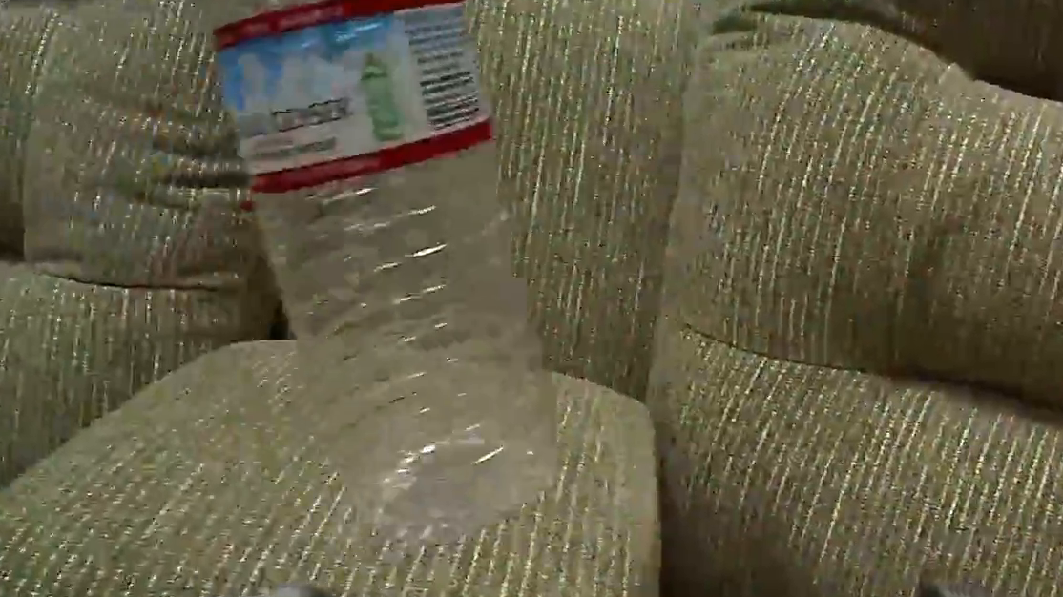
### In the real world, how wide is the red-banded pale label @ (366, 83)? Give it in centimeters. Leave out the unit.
3.9

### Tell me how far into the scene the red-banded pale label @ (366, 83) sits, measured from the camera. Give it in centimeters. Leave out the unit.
20.8

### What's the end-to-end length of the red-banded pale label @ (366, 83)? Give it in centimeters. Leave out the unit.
5.9

